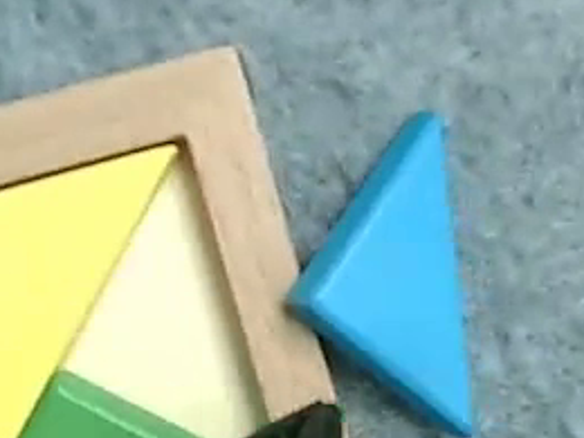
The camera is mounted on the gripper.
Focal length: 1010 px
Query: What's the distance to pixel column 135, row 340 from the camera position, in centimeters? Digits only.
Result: 15.0
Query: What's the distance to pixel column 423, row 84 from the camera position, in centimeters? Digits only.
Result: 15.0
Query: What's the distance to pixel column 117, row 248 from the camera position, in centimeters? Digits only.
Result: 14.3
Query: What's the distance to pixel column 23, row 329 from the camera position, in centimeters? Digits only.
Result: 14.3
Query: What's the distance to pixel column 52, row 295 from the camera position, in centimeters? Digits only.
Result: 14.3
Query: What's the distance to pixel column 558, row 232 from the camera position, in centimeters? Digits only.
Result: 15.0
